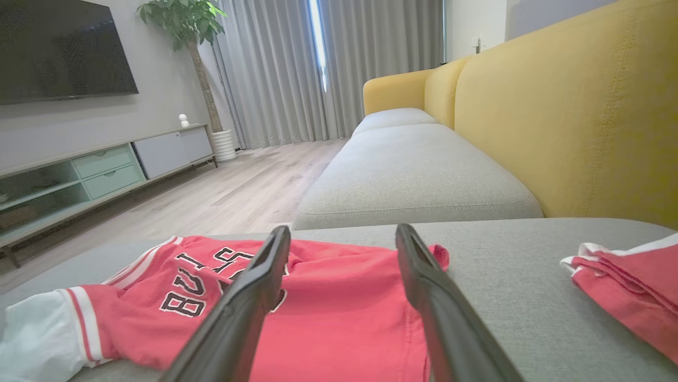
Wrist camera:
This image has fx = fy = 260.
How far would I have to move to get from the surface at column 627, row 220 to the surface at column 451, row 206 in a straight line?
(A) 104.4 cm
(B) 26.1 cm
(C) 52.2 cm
(B) 26.1 cm
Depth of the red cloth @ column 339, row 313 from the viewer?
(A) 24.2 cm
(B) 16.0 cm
(A) 24.2 cm
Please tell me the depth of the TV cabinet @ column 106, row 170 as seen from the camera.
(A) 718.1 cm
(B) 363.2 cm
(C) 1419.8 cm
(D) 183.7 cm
(D) 183.7 cm
